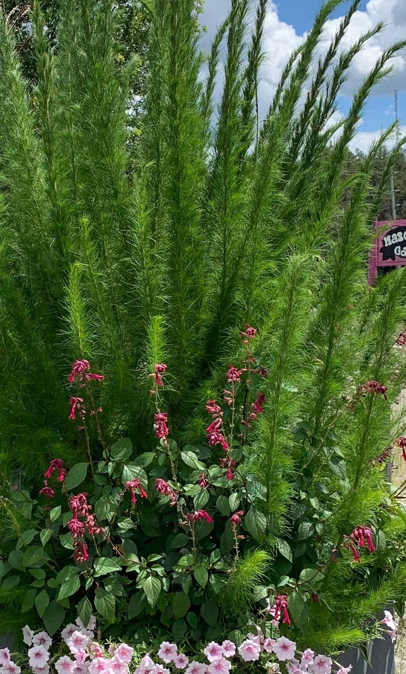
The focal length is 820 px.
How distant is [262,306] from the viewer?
80.6 inches

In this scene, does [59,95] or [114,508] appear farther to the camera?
[59,95]

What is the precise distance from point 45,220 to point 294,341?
2.30 ft

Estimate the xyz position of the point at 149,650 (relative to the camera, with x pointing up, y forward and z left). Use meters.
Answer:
(-0.67, 1.72, 0.11)

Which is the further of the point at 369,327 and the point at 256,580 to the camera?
the point at 369,327

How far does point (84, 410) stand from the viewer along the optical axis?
1.83 meters

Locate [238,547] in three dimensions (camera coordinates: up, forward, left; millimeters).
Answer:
(-468, 1799, -78)

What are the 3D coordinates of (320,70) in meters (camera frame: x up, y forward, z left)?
(0.75, 2.39, -0.33)

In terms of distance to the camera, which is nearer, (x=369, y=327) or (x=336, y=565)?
(x=336, y=565)

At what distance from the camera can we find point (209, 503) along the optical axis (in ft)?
5.91

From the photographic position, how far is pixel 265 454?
5.76 feet

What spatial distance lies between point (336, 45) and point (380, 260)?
1543 centimetres

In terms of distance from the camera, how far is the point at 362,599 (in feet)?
6.39

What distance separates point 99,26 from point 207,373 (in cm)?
88

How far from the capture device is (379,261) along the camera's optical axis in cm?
1732

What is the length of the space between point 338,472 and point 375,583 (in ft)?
1.19

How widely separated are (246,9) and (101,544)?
1.37 meters

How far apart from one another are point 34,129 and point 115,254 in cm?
46

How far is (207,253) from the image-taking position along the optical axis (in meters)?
2.03

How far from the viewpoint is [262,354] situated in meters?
1.96

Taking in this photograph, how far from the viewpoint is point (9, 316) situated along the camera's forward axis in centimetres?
199
